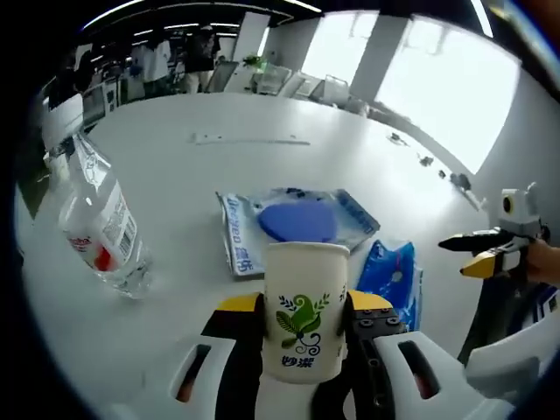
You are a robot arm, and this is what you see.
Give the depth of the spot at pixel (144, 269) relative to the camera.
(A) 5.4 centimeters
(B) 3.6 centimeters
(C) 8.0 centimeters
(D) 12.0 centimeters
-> (D) 12.0 centimeters
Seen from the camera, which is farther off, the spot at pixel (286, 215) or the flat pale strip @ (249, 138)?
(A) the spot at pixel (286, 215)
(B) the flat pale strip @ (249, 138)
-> (B) the flat pale strip @ (249, 138)
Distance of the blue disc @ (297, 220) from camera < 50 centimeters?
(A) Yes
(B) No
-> (A) Yes
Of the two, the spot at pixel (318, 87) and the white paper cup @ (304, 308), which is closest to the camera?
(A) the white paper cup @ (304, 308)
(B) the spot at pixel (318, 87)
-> (A) the white paper cup @ (304, 308)
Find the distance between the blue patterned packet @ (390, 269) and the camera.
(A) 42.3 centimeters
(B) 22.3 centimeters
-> (B) 22.3 centimeters
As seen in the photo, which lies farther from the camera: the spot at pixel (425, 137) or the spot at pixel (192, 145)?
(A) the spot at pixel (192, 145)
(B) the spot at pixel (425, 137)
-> (B) the spot at pixel (425, 137)
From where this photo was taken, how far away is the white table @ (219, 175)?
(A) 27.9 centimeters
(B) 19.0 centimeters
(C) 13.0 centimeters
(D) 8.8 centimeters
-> (A) 27.9 centimeters
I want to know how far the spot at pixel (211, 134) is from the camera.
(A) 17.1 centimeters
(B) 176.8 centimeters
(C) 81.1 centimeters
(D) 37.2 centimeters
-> (D) 37.2 centimeters
